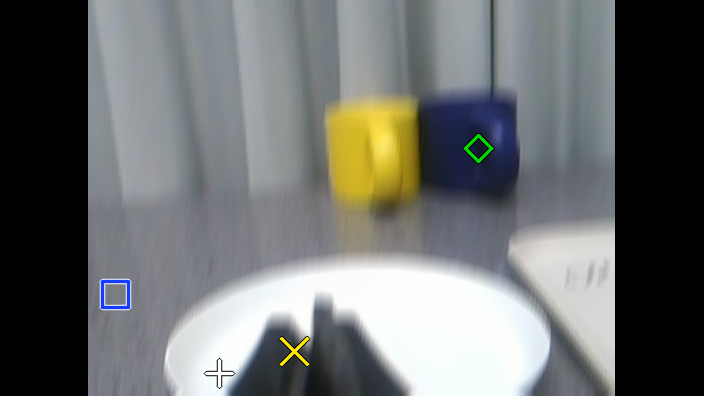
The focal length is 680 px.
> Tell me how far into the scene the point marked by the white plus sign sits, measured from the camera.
The point marked by the white plus sign sits about 342 millimeters away.
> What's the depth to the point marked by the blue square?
Maybe 461 millimeters.
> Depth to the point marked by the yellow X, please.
Approximately 108 millimeters.
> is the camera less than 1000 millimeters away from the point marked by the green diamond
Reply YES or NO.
YES
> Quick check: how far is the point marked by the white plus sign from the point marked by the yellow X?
It's about 250 millimeters.
